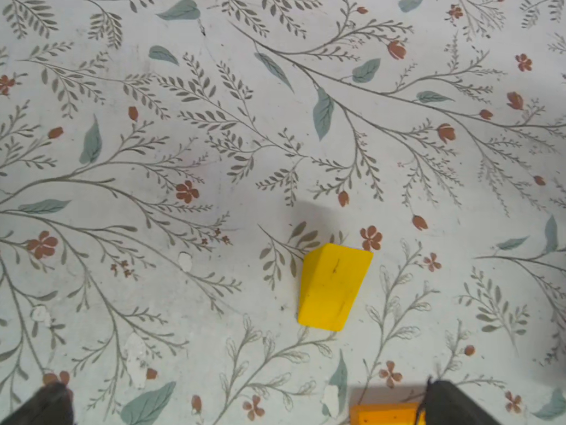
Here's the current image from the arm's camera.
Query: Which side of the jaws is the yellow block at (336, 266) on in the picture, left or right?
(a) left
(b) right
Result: (b)
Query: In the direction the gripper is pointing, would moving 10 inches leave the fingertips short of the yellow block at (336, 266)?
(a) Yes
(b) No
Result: (b)
